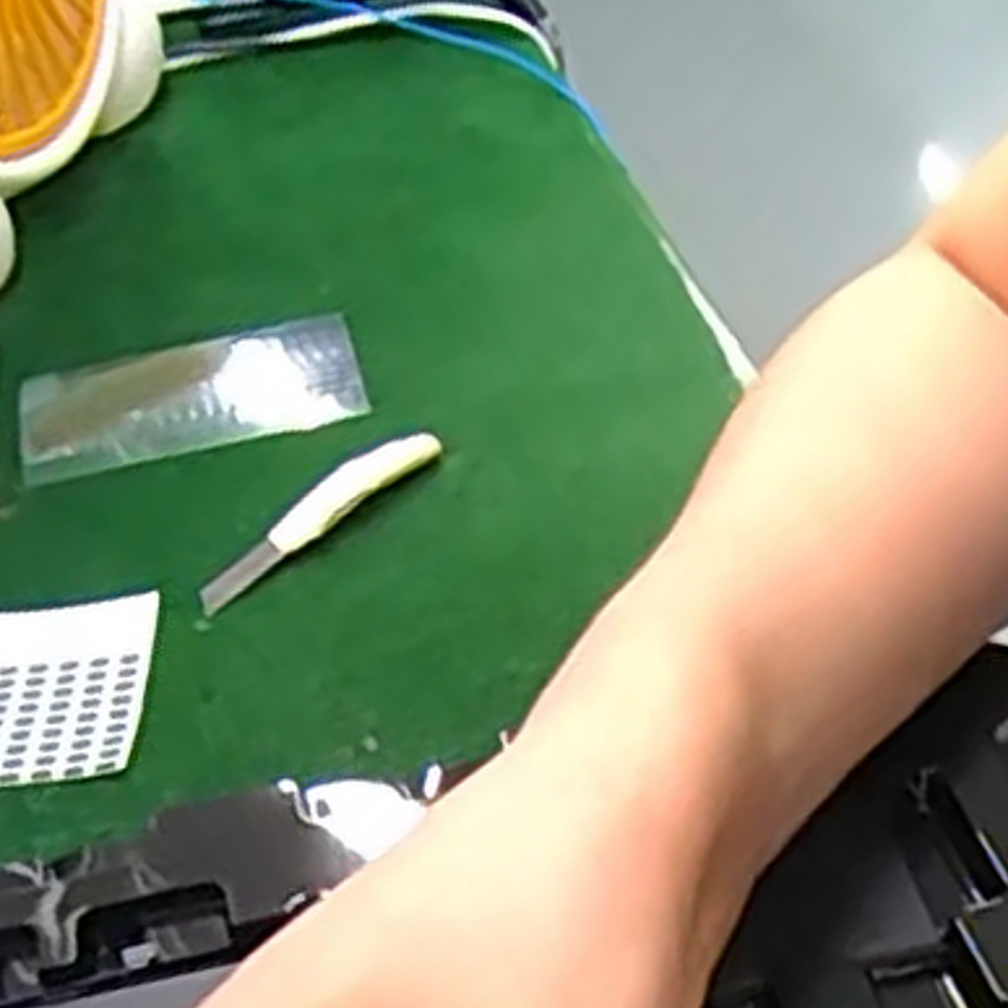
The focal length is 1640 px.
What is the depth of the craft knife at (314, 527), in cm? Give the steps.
Edges: (198, 602), (438, 435)
Actual span parallel to the image plane ≈ 8.5 cm
Span in the image = √((438 − 198)² + (602 − 435)²) = 292 px
Distance from the camera = focal length × actual span ÷ span in the image = 1640 × 8.5 ÷ 292 = 47.7 cm
